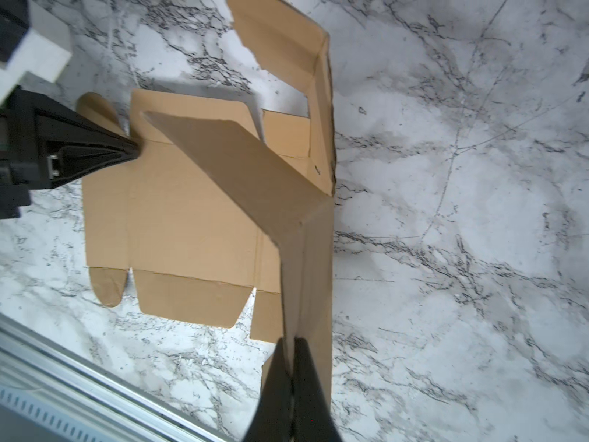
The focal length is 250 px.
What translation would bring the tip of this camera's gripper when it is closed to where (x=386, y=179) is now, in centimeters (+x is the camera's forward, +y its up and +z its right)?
(15.9, 8.9, 9.4)

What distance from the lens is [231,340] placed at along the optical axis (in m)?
0.31

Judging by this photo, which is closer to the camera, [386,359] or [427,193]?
[427,193]

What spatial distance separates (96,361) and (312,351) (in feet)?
1.21

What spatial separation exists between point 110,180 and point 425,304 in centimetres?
37.5

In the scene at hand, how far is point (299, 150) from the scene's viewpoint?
250 mm

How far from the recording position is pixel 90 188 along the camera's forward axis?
27.6cm

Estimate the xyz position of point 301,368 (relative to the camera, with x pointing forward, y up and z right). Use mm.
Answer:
(78, -43, 2)

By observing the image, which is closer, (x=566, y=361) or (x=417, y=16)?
(x=417, y=16)

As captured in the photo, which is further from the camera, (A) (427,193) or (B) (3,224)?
(B) (3,224)

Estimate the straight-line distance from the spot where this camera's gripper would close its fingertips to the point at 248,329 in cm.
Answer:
22.6

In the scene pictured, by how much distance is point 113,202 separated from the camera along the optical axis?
0.28 metres

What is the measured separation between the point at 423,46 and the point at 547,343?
0.33 metres

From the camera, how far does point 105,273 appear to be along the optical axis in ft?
0.98

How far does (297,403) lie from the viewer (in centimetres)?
6.6

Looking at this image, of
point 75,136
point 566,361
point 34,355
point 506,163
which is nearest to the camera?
point 75,136

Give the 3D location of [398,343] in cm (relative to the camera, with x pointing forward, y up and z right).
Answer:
(29.4, -13.4, 12.2)

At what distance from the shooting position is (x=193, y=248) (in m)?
0.28

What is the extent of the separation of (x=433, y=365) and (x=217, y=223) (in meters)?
0.30

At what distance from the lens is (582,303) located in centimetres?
26.9

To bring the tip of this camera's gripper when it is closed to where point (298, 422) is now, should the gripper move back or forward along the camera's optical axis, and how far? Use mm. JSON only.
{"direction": "back", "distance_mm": 36}

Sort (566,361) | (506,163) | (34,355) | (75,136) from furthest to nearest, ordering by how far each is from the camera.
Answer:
(34,355) → (566,361) → (506,163) → (75,136)

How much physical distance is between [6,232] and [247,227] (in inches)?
11.57

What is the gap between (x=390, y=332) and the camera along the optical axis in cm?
29.2

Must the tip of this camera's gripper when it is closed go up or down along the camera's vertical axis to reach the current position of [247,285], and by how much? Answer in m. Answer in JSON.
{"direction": "down", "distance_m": 0.022}

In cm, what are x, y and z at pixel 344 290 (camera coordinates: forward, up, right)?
(28.4, -7.3, 5.7)

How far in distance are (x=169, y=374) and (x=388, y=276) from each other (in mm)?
299
